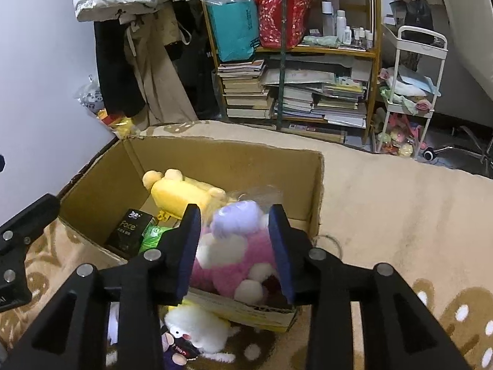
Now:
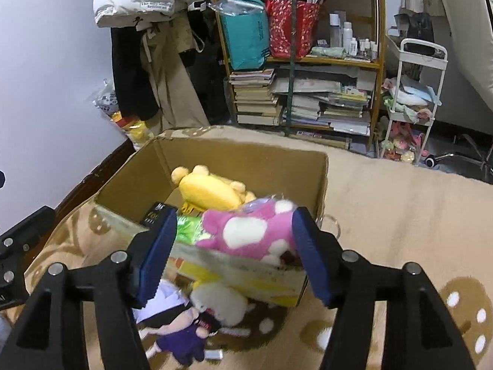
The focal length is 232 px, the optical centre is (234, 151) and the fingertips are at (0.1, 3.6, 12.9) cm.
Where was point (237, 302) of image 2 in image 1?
[218, 327]
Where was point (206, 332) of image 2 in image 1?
[184, 359]
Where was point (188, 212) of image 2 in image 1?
[165, 220]
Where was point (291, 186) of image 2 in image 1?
[281, 190]
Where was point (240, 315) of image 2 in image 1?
[222, 340]
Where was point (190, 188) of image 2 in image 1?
[162, 195]
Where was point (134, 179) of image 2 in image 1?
[104, 185]
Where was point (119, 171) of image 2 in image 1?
[85, 177]
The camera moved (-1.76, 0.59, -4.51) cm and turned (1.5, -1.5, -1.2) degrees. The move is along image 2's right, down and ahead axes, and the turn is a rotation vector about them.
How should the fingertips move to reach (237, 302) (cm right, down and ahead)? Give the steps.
Match in image 1: (218, 327)
Lens distortion: too large to triangulate
Estimated depth ~ 20.3 cm
Right of the camera ~ 0.4 cm
Down from the camera ~ 15.7 cm
Offset = (right, down, depth) - fingertips = (0.4, 15.7, 20.3) - (0.1, 3.6, 12.9) = (0.3, 12.1, 7.4) cm
Between the fingers? no
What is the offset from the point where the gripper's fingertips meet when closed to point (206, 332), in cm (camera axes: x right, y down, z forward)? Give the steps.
Match in image 1: (184, 359)
Lens distortion: too large to triangulate
Estimated depth ~ 18.7 cm
Right of the camera ~ -2.9 cm
Down from the camera ~ 18.9 cm
Offset = (right, down, depth) - fingertips = (-2.9, 18.9, 18.7) - (0.1, 3.6, 12.9) = (-3.0, 15.3, 5.8) cm
Between the fingers? no
